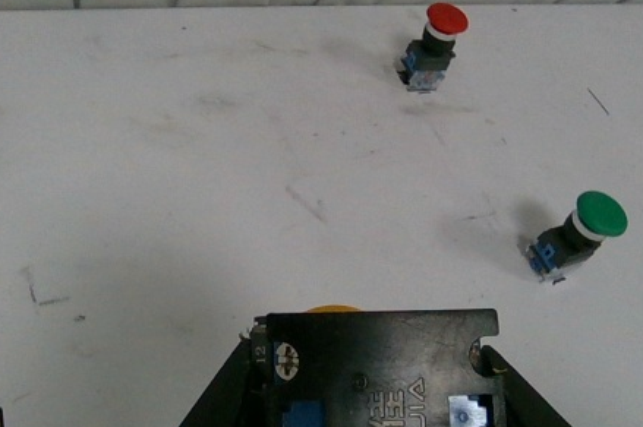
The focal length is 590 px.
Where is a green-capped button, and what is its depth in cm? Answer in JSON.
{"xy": [602, 214], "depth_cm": 41.1}
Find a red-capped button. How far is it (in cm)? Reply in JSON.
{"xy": [445, 16], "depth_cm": 49.8}
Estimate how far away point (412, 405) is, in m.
0.084
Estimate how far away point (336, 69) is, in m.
0.534
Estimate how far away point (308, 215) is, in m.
0.429
